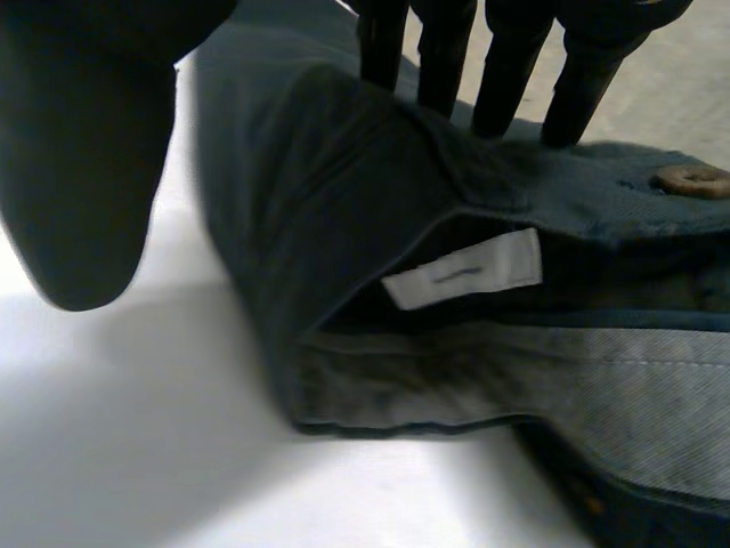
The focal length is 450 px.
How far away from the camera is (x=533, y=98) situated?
2.333 feet

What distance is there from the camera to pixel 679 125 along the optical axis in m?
0.592

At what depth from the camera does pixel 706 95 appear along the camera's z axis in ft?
1.878

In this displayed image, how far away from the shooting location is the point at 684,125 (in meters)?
0.587

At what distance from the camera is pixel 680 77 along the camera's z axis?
1.933 feet

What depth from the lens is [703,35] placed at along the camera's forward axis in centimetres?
57.3

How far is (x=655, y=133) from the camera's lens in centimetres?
60.9

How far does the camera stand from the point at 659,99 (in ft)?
1.984
